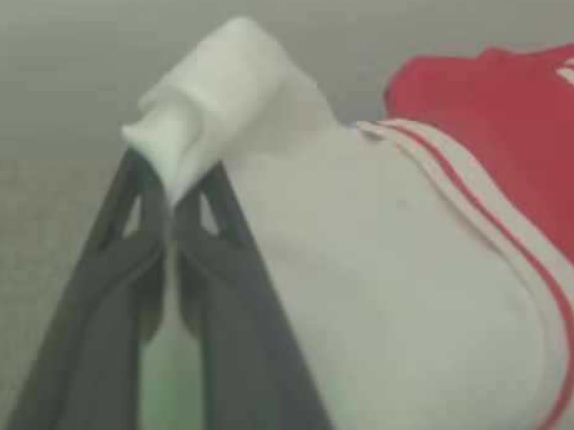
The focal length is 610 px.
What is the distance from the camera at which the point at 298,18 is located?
0.346 meters

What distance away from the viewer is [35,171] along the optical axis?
0.211m

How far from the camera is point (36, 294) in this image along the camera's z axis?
177 mm

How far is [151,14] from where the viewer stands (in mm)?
331

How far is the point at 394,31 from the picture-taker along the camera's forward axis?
0.365 m

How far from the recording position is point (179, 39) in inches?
13.67

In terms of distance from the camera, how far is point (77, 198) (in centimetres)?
20.6

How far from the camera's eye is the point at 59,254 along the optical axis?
0.189 meters

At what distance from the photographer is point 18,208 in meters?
0.196
